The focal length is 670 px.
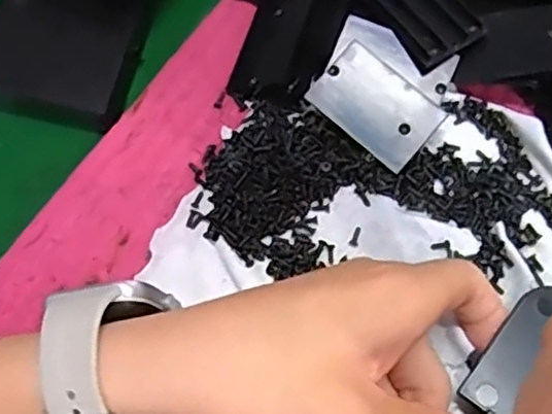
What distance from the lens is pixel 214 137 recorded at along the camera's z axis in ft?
1.04

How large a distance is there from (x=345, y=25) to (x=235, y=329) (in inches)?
6.74

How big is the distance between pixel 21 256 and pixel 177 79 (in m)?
0.11

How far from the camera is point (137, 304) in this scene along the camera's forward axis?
227mm

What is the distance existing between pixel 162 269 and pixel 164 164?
0.178 feet

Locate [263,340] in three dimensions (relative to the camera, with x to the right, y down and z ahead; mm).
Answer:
(-4, 40, 201)

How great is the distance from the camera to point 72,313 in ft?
0.71

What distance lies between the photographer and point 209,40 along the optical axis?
1.127 feet

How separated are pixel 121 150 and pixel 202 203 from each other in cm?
5.1

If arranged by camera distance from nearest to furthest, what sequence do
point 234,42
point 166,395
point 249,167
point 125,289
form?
1. point 166,395
2. point 125,289
3. point 249,167
4. point 234,42

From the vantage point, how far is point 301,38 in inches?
12.53

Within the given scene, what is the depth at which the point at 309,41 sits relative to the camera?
31.6cm

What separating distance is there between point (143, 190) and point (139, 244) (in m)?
0.03

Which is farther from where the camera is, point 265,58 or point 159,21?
point 159,21

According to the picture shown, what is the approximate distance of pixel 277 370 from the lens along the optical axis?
7.80 inches

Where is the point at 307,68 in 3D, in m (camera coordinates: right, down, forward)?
(0.015, -0.065, 0.311)

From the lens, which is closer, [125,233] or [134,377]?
[134,377]

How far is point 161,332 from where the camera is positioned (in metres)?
0.21

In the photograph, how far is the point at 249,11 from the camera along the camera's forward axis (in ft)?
1.14

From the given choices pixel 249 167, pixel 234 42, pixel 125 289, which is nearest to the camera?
pixel 125 289

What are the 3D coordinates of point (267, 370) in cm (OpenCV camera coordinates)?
(-0.3, 4.8, 19.8)

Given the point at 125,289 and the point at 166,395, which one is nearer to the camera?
the point at 166,395

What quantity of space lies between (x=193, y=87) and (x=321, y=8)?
2.89 inches
